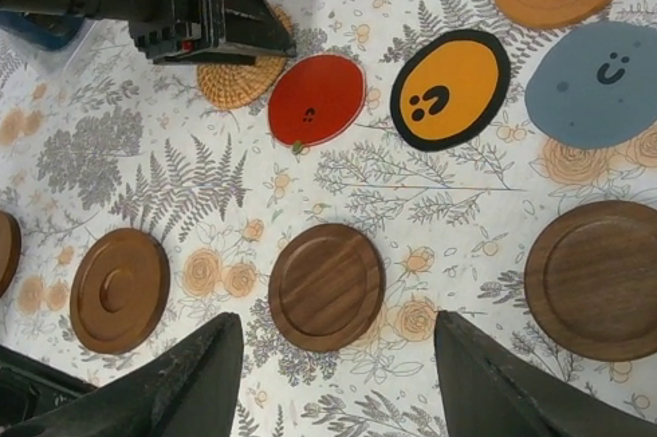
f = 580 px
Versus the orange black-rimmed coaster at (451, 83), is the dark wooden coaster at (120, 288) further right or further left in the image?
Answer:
left
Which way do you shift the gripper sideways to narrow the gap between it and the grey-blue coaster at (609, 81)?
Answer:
right
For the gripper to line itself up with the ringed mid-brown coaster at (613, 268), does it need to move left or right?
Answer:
right
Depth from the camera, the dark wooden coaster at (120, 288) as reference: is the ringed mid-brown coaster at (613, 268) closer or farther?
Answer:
closer
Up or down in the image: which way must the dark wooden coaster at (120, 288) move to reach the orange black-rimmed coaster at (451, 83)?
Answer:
up
